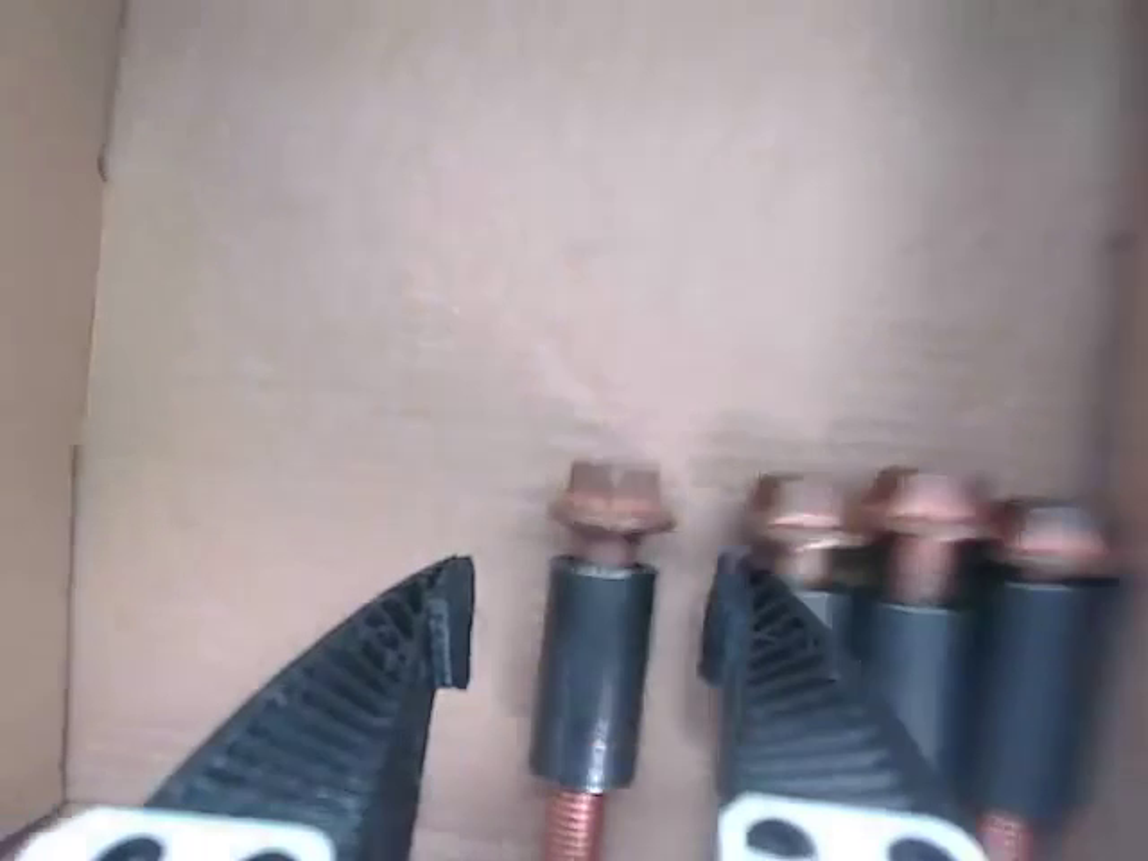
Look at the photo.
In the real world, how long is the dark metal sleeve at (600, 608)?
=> 3.3 centimetres
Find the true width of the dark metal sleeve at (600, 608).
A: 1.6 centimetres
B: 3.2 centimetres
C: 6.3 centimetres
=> A
